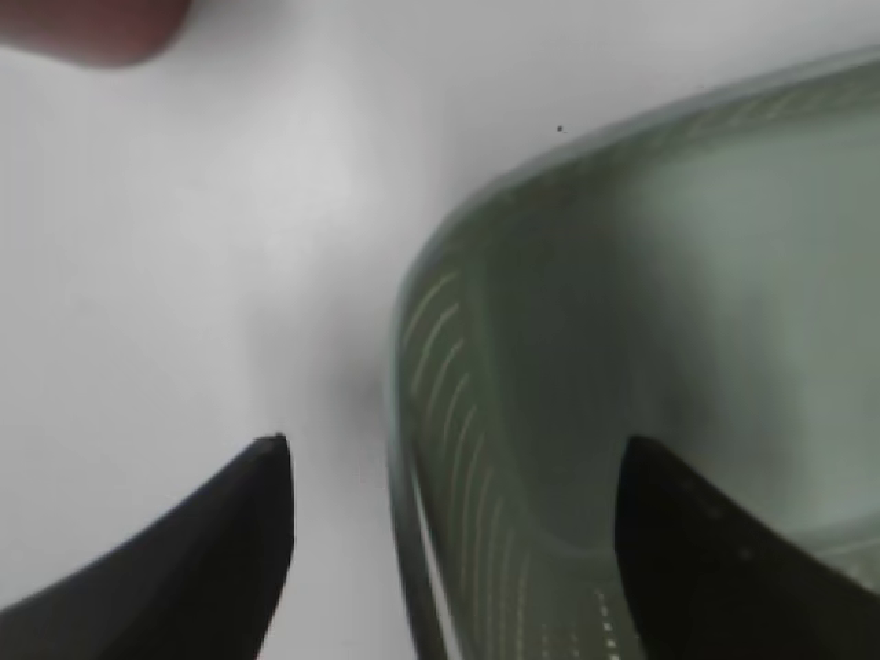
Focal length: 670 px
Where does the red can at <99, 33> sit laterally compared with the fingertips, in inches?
left by 2.9 inches

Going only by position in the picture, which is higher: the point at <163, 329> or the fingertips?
the point at <163, 329>

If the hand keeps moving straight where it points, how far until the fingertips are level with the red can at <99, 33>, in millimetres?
about 51 millimetres

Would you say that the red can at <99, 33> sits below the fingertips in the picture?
no

